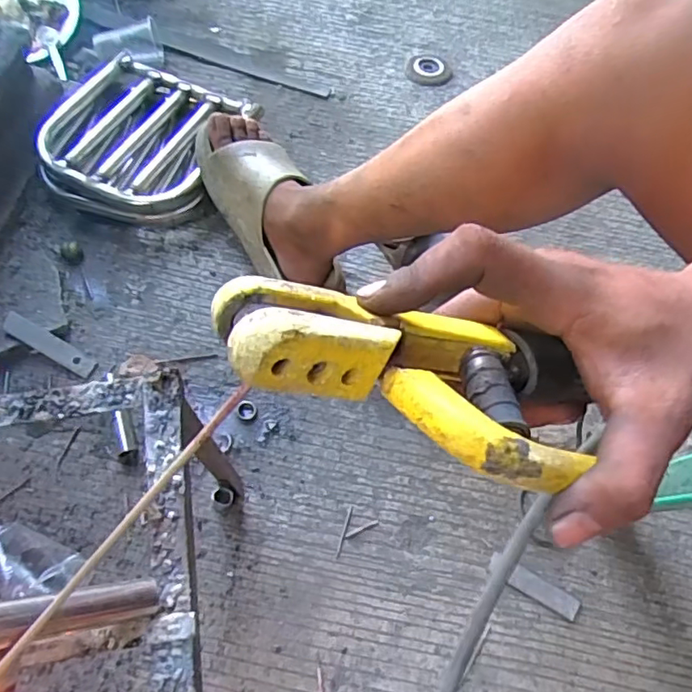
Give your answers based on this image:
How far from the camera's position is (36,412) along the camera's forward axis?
372 mm

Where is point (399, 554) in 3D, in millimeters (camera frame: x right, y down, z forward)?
(58, 226, 615)

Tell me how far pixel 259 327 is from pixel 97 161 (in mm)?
708

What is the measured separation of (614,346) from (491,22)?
1.025m

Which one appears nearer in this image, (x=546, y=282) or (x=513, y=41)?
(x=546, y=282)

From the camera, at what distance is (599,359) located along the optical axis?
220mm

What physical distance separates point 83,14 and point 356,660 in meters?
1.063

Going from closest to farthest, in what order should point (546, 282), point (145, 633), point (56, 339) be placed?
point (546, 282) < point (145, 633) < point (56, 339)

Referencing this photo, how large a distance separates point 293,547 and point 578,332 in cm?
47.2

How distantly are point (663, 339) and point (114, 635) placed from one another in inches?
12.32

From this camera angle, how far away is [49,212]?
77.8 centimetres

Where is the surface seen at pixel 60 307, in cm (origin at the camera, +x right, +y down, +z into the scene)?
(-35.9, -4.8, 71.3)

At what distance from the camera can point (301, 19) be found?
1016mm

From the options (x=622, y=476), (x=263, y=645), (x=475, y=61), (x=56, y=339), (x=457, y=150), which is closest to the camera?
(x=622, y=476)

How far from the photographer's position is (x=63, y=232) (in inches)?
30.39

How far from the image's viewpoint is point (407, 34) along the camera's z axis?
3.317ft

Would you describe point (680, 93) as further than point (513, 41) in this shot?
No

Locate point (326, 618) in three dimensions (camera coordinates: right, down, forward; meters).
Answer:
(-0.020, 0.280, 0.583)

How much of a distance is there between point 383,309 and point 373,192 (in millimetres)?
383

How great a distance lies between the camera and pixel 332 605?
1.935 feet

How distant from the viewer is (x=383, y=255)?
78.5 cm

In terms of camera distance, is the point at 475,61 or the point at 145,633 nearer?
the point at 145,633

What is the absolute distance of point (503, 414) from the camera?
0.673ft
